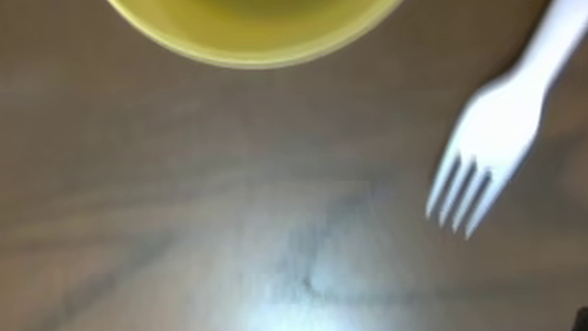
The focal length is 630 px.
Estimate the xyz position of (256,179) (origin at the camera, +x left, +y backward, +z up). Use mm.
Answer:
(15, -245, -5)

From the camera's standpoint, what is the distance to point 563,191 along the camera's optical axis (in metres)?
0.234

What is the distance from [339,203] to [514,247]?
67 millimetres

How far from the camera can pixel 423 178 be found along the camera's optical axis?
238mm

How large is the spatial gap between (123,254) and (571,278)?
0.175 metres

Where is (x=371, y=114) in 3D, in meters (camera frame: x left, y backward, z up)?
(-0.029, -0.234, 0.019)

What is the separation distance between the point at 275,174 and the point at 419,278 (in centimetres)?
6.9

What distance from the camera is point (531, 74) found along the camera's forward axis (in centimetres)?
21.8

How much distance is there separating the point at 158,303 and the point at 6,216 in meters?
0.075

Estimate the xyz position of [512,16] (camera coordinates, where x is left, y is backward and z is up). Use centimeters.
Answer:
(-7.6, -22.1, 5.3)

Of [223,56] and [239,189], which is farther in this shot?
[239,189]

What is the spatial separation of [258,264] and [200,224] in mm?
28

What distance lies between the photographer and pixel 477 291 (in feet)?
0.810

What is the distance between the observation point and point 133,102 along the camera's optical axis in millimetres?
243

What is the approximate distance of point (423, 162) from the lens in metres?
0.237

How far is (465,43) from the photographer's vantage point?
22.4 cm

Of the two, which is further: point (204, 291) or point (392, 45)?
point (204, 291)

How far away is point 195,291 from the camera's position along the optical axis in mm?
260

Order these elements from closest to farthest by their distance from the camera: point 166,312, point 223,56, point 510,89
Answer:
1. point 223,56
2. point 510,89
3. point 166,312

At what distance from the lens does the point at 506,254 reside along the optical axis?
24.2cm

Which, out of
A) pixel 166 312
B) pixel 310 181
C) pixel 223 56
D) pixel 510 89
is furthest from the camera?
pixel 166 312

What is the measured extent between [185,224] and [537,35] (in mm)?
149

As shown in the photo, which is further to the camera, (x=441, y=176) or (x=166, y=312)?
(x=166, y=312)
